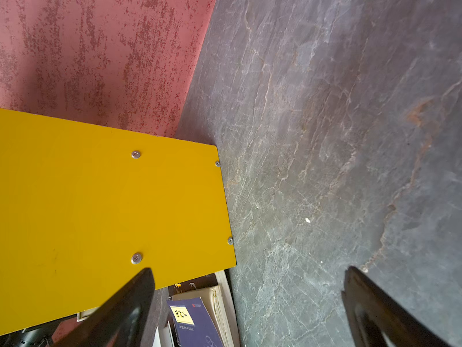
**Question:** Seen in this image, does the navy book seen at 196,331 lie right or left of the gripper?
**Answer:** left

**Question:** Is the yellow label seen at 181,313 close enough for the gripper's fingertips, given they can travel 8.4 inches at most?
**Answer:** no

